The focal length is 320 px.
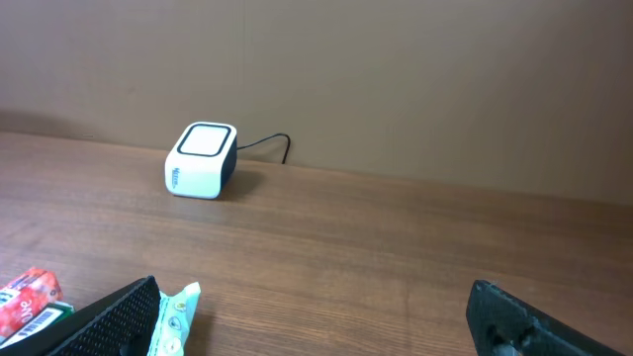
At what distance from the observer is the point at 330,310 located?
323 mm

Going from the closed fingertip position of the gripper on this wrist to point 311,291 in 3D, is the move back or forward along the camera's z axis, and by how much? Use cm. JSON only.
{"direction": "forward", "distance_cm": 25.0}

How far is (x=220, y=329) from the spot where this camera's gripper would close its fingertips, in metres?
0.241

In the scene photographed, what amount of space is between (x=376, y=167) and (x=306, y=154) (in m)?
0.140

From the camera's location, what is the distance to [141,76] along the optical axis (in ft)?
2.026

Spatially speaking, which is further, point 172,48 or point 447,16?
point 172,48

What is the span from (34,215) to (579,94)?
2.764 feet

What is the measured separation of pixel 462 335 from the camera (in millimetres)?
306

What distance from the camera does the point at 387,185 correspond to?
592mm

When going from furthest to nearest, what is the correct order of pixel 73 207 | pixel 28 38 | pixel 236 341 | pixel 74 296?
pixel 28 38, pixel 73 207, pixel 74 296, pixel 236 341

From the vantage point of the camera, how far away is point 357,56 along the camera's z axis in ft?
1.792

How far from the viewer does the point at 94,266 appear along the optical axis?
35.3 cm

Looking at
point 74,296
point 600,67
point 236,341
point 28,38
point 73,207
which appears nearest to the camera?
point 236,341

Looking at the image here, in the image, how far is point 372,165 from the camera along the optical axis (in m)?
0.628

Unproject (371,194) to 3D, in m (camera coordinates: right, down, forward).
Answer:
(0.101, 0.030, 0.558)

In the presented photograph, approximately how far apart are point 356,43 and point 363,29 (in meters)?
0.024

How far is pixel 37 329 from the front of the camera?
24.3 centimetres

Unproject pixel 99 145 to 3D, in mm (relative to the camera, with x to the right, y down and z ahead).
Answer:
(-449, -66, 667)

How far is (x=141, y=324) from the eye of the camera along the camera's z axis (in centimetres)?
8.6

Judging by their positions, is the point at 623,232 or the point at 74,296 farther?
the point at 623,232

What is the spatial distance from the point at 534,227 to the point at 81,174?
75.1 centimetres

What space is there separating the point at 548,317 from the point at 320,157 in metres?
0.573

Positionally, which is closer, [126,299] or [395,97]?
[126,299]

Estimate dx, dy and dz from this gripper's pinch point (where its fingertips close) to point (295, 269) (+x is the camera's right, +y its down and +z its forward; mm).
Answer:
(-21, 72, 278)

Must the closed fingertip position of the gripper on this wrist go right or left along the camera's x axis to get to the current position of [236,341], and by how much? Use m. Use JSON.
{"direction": "left", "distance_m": 0.068}

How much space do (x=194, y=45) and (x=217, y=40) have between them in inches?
1.83

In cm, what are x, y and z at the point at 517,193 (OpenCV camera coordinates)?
(38.7, 3.1, 60.3)
